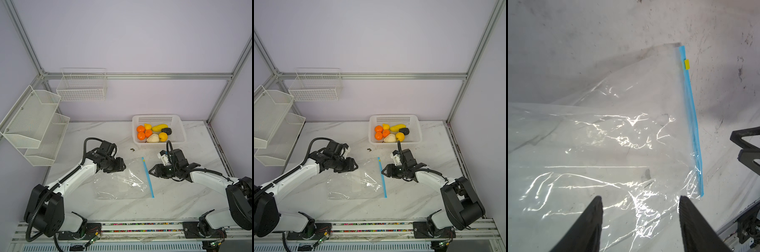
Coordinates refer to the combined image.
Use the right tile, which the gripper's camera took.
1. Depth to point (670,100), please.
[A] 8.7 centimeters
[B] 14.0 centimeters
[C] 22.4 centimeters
[C] 22.4 centimeters
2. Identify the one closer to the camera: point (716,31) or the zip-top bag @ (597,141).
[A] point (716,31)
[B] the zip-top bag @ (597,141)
[B] the zip-top bag @ (597,141)
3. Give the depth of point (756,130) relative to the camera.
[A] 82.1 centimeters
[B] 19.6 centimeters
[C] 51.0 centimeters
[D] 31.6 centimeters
[B] 19.6 centimeters
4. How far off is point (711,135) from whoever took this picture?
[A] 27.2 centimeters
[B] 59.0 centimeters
[A] 27.2 centimeters
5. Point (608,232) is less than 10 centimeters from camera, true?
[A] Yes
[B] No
[B] No
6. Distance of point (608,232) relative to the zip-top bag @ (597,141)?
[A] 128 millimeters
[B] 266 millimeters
[A] 128 millimeters
